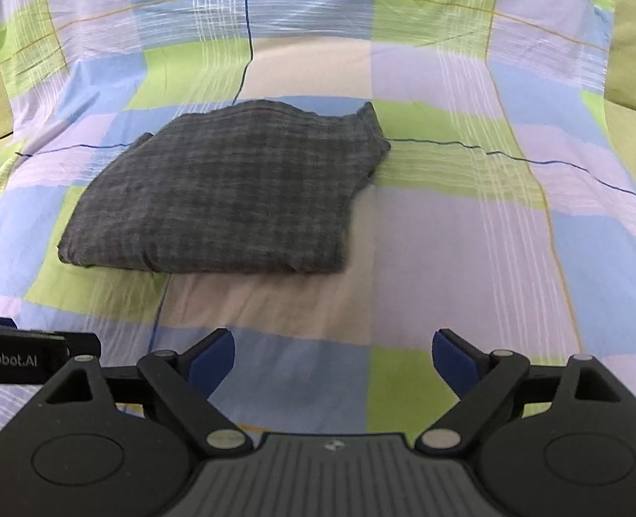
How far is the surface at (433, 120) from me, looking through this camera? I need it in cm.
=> 37.4 centimeters, roughly.
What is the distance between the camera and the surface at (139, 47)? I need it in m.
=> About 0.444 meters.
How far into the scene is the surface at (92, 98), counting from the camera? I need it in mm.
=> I'd say 456 millimeters.
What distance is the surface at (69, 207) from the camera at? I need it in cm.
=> That's 33.4 centimeters.
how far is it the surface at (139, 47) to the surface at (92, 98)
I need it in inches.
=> My estimate is 4.3 inches.
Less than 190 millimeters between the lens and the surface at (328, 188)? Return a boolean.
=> False
